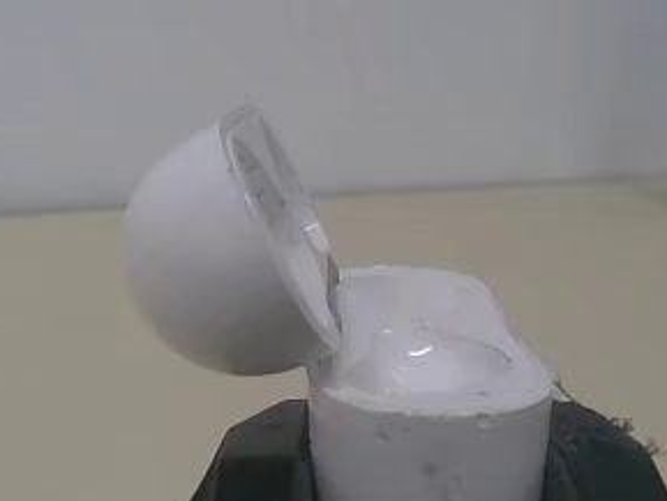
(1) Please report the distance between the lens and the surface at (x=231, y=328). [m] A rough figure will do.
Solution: roughly 0.07 m
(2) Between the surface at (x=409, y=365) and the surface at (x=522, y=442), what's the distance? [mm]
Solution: roughly 11 mm
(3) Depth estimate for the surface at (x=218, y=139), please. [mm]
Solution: roughly 74 mm
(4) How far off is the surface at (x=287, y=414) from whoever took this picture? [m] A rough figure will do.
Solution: roughly 0.08 m
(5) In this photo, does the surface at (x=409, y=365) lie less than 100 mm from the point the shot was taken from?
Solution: yes
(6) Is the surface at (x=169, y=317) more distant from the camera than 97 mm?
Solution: no
